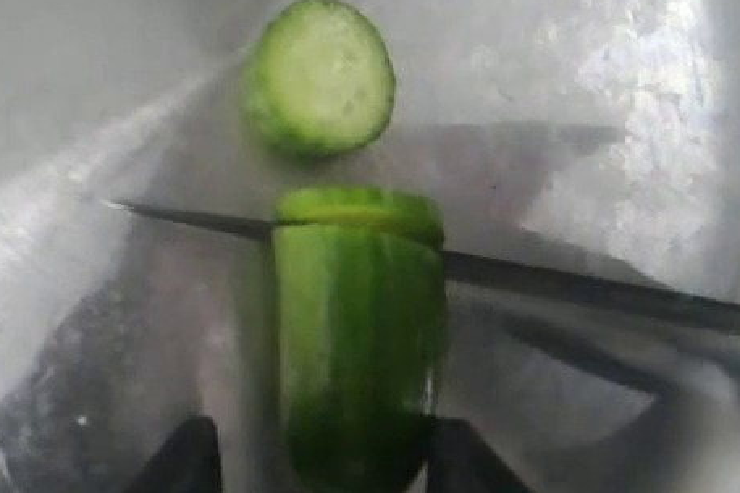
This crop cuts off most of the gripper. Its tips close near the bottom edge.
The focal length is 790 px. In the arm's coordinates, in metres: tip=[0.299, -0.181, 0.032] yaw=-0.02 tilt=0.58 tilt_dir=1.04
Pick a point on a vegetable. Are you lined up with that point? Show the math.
Vegetable: at (354, 364)
Going straight down, the gripper lands at: (323, 477)
Gap right in the image ≈ -0.001 m
Gap up in the image ≈ 0.017 m
Image right, in the arm's axes = (cos(yaw), sin(yaw)) = (cos(-0.02), sin(-0.02)) = (1.000, -0.020)
Image up, in the arm's axes = (-sin(yaw), cos(yaw)) = (0.020, 1.000)
Move = gap right * image right + gap up * image up = -0.001 * (1.000, -0.020) + 0.017 * (0.020, 1.000) = (-0.001, 0.017) m
New position = tip + move = (0.299, -0.181) + (-0.001, 0.017) = (0.298, -0.164) m
Length of the move = sqrt((-0.001)^2 + 0.017^2) = 0.017 m
Lined up (within 0.02 m)? 0.017 < 0.02, so yes
